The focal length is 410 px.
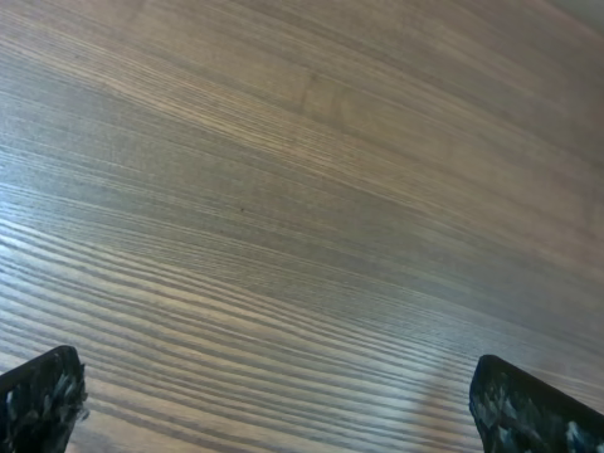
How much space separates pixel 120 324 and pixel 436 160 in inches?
13.18

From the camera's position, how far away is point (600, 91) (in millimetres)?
577

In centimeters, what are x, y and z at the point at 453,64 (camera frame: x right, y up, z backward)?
(17.4, 18.6, -47.7)

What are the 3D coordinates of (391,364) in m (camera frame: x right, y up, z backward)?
(0.077, -0.118, -0.353)

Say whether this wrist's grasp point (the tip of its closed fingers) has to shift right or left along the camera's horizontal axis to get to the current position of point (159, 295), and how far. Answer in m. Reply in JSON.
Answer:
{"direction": "left", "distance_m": 0.100}

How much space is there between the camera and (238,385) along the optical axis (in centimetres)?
30.1

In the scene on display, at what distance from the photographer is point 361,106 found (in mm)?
410

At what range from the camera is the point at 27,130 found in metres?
0.288

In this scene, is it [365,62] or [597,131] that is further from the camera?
[597,131]

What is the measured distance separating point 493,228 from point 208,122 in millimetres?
309

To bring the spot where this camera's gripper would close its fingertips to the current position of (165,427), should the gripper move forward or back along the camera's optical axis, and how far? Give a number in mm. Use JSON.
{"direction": "forward", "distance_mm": 181}

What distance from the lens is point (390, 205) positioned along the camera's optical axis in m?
0.394

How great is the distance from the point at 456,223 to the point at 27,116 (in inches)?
15.29

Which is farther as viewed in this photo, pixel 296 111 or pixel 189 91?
pixel 296 111

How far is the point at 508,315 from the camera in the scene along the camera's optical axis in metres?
0.415

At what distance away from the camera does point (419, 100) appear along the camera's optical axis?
442mm

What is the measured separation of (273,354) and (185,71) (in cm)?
24.8

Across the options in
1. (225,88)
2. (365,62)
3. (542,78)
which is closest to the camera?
(225,88)

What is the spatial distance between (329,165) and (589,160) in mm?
370

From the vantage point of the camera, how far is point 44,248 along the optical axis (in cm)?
27.3

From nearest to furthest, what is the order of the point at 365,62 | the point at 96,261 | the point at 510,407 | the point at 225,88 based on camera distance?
the point at 510,407 → the point at 96,261 → the point at 225,88 → the point at 365,62

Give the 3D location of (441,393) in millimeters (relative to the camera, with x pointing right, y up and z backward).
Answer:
(122, -147, -365)

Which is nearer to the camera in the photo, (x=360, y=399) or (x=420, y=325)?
(x=360, y=399)

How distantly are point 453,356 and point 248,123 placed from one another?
280mm

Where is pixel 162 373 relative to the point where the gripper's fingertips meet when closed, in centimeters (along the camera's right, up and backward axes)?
(-9.3, -7.0, -18.9)

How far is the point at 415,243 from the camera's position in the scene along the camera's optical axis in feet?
1.292

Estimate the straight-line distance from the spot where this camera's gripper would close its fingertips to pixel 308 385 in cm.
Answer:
24.5
